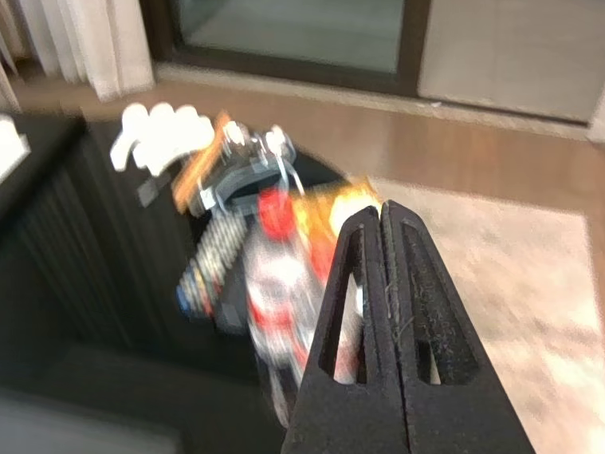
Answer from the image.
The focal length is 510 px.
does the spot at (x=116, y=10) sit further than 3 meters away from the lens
No.
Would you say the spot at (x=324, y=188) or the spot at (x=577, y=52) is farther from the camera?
The spot at (x=577, y=52) is the farther one.
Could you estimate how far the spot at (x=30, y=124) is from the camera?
0.96 meters from the camera.
